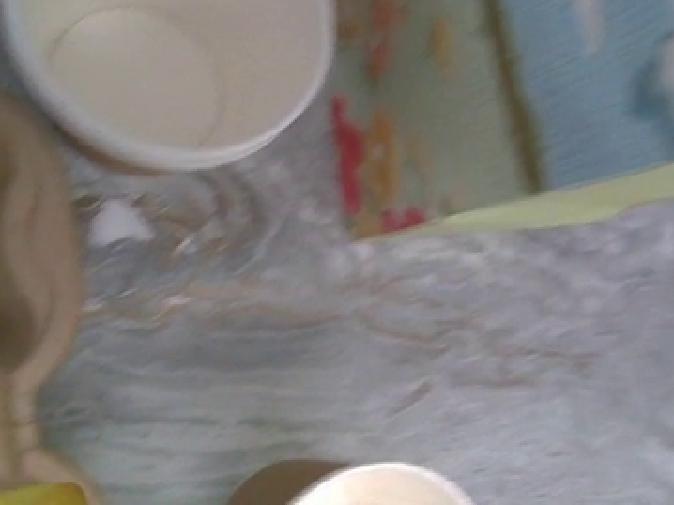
camera depth of the spot at (599, 188)	8 inches.
distance the spot at (599, 188) to the spot at (547, 218)	4 inches.
depth of the spot at (534, 113)	8 inches.
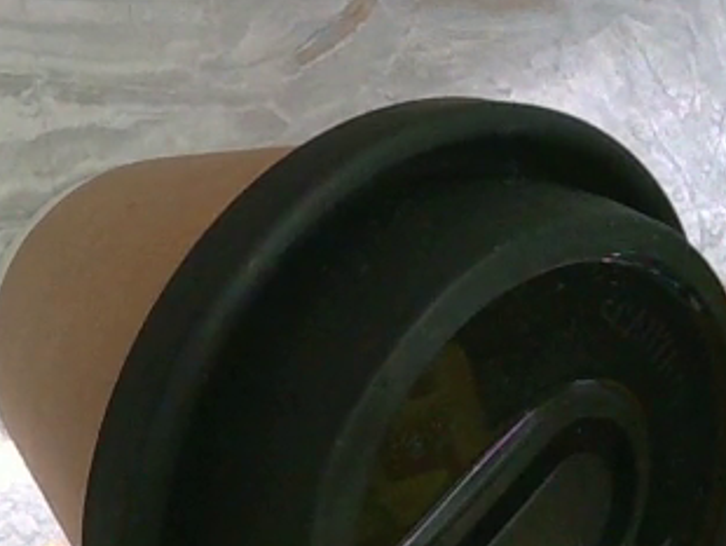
camera depth of the round black plastic lid at (179, 294)	3 inches.
depth of the spot at (293, 432)	3 inches.
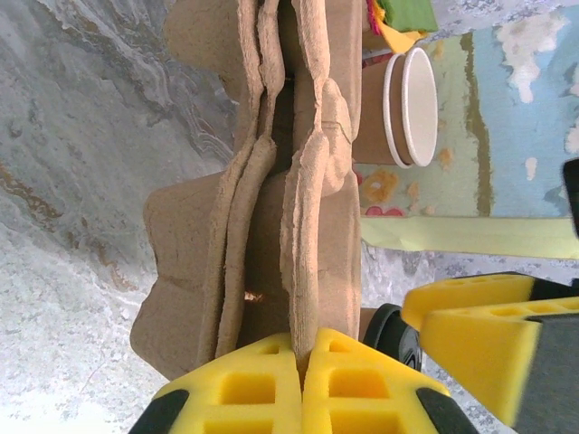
camera depth of the carrier at (271, 226)	4 inches.
depth of the spot at (228, 322)	3 inches.
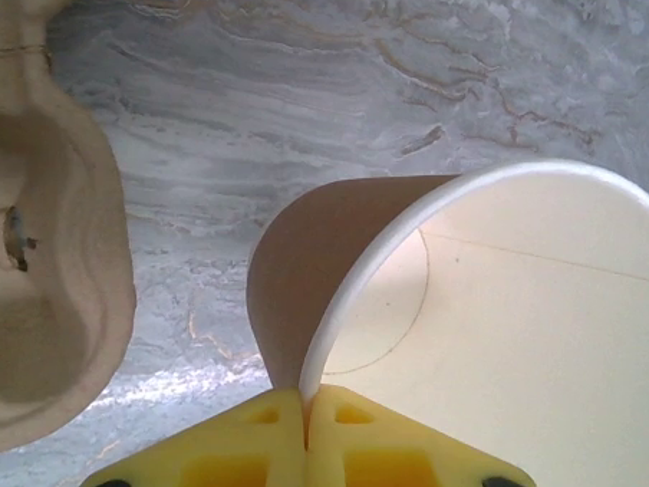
camera depth of the lidless brown paper cup at (517, 338)	6 inches.
depth of the spot at (292, 446)	3 inches.
